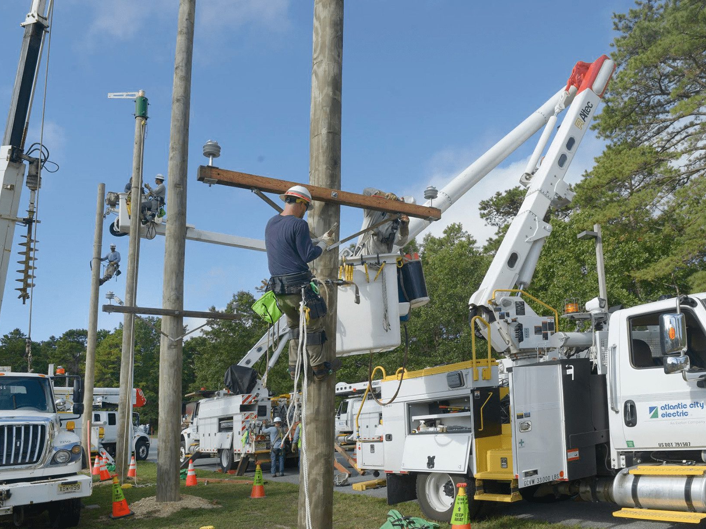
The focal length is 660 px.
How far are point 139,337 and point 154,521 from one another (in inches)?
2934

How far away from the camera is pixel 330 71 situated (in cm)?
580

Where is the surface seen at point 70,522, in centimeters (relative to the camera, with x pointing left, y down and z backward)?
(393, 359, -933)

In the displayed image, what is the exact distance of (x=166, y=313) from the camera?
10562 millimetres

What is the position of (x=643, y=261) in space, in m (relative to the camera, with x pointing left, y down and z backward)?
(-10.74, -0.10, -24.33)

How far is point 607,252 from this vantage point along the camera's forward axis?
78.8ft

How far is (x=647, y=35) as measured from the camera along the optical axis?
70.2ft

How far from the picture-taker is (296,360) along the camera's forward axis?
5.63 m

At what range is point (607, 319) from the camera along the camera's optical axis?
8157mm

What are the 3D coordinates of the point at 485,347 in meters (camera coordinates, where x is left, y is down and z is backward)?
(-2.96, 1.85, -14.76)

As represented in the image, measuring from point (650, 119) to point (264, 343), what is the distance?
563 inches

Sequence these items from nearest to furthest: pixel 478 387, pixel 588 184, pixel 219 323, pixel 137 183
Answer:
pixel 478 387 < pixel 137 183 < pixel 588 184 < pixel 219 323

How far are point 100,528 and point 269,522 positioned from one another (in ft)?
7.66

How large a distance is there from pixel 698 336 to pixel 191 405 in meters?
22.8

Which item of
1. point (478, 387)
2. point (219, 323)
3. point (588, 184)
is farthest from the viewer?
point (219, 323)

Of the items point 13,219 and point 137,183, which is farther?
point 137,183

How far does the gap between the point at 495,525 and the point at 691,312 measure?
3.79m

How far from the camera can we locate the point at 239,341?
39.9m

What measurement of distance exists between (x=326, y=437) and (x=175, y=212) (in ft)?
21.2

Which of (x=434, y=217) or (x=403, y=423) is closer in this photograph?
(x=434, y=217)

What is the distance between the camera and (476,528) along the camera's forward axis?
8482mm

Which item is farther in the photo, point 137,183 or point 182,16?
point 137,183

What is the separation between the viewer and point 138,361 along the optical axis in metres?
78.2
